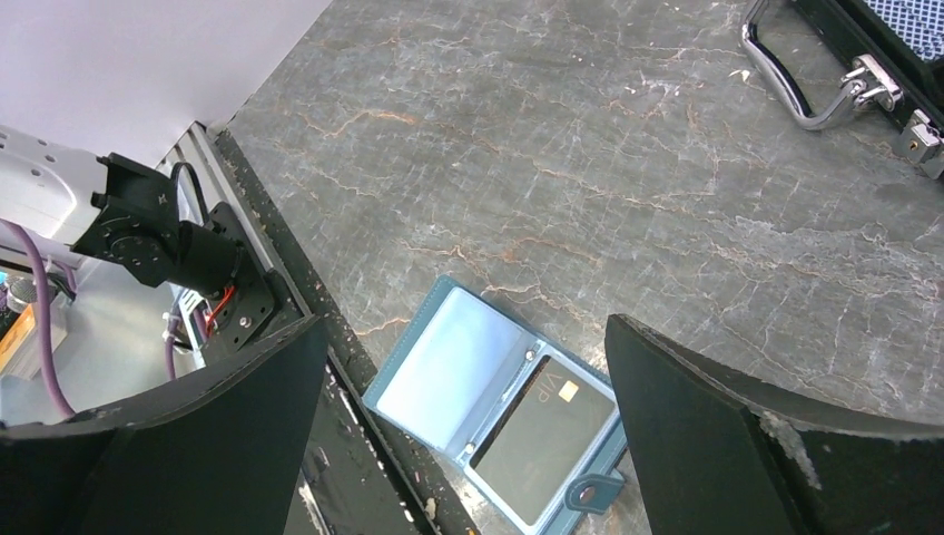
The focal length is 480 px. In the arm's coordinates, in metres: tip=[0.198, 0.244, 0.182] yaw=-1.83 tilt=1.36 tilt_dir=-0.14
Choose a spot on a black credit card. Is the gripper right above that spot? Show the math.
Black credit card: pixel (556, 417)
Where the gripper would land: (598, 404)
Offset right in the picture ≈ -0.026 m
Offset up in the picture ≈ -0.006 m
Picture right, in the arm's axes = (cos(yaw), sin(yaw)) = (cos(-1.83), sin(-1.83)) = (-0.256, -0.967)
Picture up, in the arm's axes = (-sin(yaw), cos(yaw)) = (0.967, -0.256)
Move = offset right × picture right + offset up × picture up = -0.026 × (-0.256, -0.967) + (-0.006) × (0.967, -0.256) = (0.001, 0.027) m
Target = tip + move = (0.198, 0.244) + (0.001, 0.027) = (0.199, 0.271) m
Length of the move = √(0.001² + 0.027²) = 0.027 m
Lined up (within 0.02 m)? 0.027 ≥ 0.02, so no
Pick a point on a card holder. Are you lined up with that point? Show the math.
Card holder: pixel (483, 390)
Where the gripper would land: (598, 404)
Offset right in the picture ≈ -0.072 m
Offset up in the picture ≈ 0.013 m
Picture right, in the arm's axes = (cos(yaw), sin(yaw)) = (cos(-1.83), sin(-1.83)) = (-0.256, -0.967)
Picture up, in the arm's axes = (-sin(yaw), cos(yaw)) = (0.967, -0.256)
Move = offset right × picture right + offset up × picture up = -0.072 × (-0.256, -0.967) + 0.013 × (0.967, -0.256) = (0.031, 0.066) m
Target = tip + move = (0.198, 0.244) + (0.031, 0.066) = (0.229, 0.310) m
Length of the move = √(0.031² + 0.066²) = 0.073 m
Lined up (within 0.02 m)? 0.073 ≥ 0.02, so no
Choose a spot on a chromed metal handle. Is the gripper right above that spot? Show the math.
Chromed metal handle: pixel (856, 95)
Where the gripper would land: (598, 404)
Offset right in the picture ≈ 0.159 m
Offset up in the picture ≈ 0.141 m
Picture right, in the arm's axes = (cos(yaw), sin(yaw)) = (cos(-1.83), sin(-1.83)) = (-0.256, -0.967)
Picture up, in the arm's axes = (-sin(yaw), cos(yaw)) = (0.967, -0.256)
Move = offset right × picture right + offset up × picture up = 0.159 × (-0.256, -0.967) + 0.141 × (0.967, -0.256) = (0.096, -0.190) m
Target = tip + move = (0.198, 0.244) + (0.096, -0.190) = (0.294, 0.054) m
Length of the move = √(0.096² + (-0.190)²) = 0.213 m
Lined up (within 0.02 m)? 0.213 ≥ 0.02, so no
